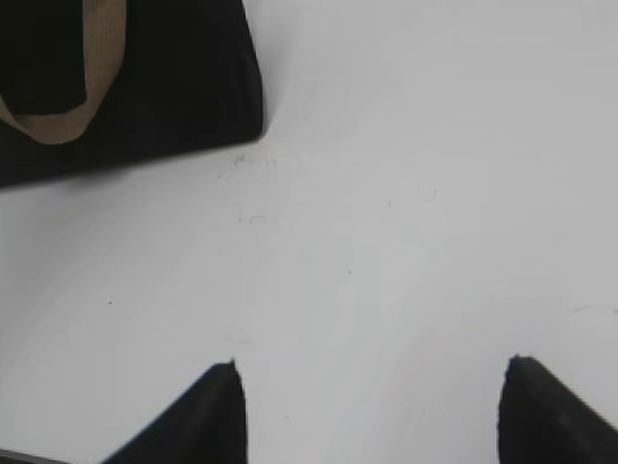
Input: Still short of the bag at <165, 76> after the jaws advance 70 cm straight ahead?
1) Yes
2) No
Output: 2
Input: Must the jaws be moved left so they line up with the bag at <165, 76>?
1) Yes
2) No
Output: 1
